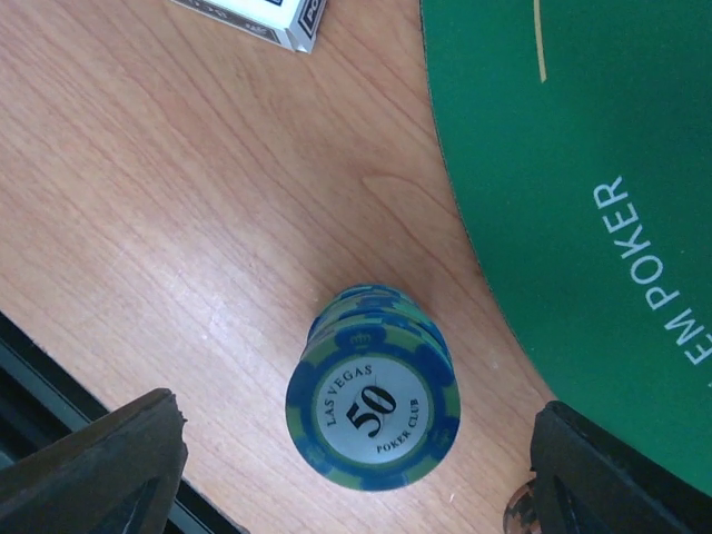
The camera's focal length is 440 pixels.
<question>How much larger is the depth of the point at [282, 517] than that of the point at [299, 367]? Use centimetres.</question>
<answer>roughly 6.5 centimeters</answer>
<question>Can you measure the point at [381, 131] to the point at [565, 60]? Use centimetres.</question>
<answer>roughly 6.2 centimeters</answer>
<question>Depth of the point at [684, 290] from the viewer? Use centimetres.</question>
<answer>roughly 14.5 centimeters</answer>
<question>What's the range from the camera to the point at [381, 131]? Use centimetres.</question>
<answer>roughly 14.3 centimeters</answer>
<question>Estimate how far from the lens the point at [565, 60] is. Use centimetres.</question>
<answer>roughly 13.7 centimeters</answer>
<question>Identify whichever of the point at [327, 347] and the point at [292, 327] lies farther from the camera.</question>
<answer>the point at [292, 327]</answer>
